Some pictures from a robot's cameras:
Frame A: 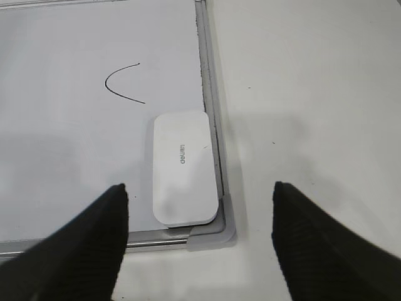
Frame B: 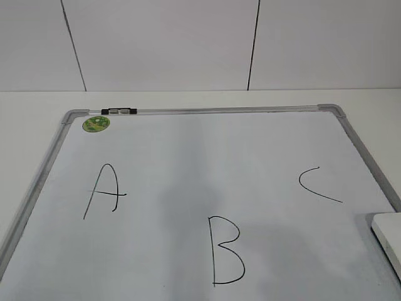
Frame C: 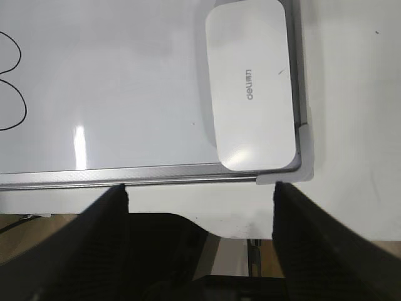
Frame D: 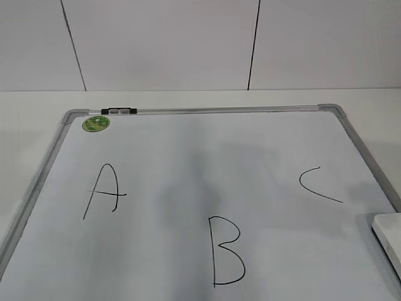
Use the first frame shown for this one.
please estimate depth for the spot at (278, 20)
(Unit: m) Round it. 0.52 meters.
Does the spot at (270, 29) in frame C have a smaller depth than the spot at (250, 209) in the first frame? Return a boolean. True
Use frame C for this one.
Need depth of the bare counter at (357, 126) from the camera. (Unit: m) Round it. 0.27 meters.
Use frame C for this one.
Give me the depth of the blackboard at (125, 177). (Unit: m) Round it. 0.30 meters.
